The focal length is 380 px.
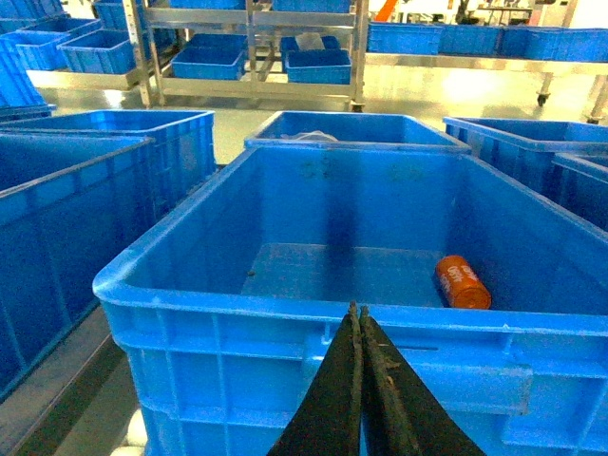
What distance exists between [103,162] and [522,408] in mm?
484

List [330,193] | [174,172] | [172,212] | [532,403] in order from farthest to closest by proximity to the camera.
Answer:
[174,172] → [330,193] → [172,212] → [532,403]

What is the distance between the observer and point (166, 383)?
0.200 m

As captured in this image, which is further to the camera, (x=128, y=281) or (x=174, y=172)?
(x=174, y=172)

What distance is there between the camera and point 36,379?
0.320 meters

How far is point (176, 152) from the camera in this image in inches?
29.45

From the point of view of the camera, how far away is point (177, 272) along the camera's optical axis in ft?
0.875

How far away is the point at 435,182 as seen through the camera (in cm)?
56.0

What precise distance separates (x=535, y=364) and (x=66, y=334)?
0.419 m

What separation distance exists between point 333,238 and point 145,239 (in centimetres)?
38.5

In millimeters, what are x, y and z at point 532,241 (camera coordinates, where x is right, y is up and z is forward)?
(202, -5, 347)

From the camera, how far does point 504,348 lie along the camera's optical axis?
17.3cm

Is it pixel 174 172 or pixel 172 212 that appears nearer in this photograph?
pixel 172 212

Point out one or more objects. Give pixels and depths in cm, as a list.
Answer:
- orange cap [463,281]: 43.4 cm

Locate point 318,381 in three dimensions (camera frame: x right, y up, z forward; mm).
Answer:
(1, -28, 73)

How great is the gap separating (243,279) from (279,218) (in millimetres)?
134

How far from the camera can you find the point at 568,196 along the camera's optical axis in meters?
0.542

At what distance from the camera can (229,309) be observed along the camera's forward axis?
0.561 ft
